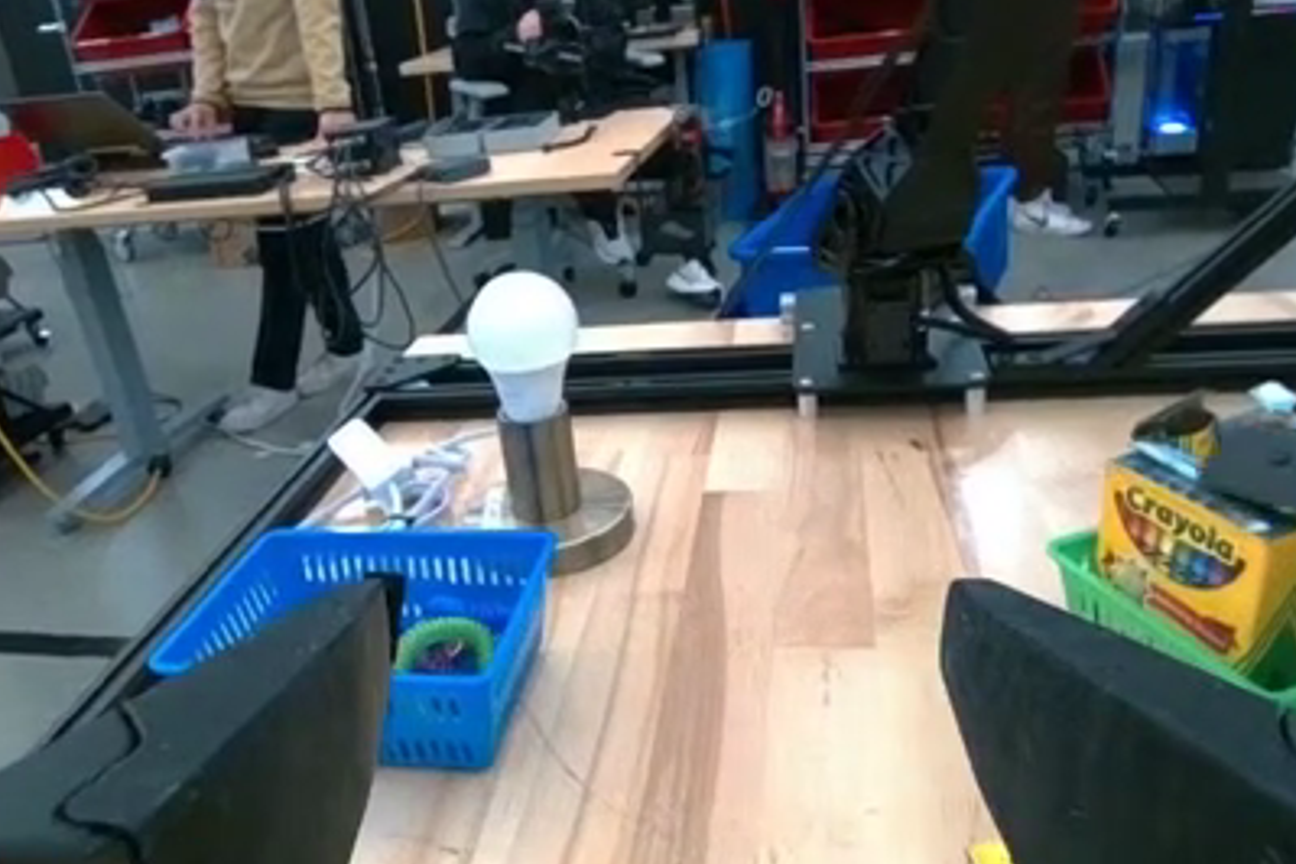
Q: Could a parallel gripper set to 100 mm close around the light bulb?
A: yes
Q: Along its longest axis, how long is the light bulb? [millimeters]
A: 75 mm.
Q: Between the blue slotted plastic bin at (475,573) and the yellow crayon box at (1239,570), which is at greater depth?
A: I think the blue slotted plastic bin.
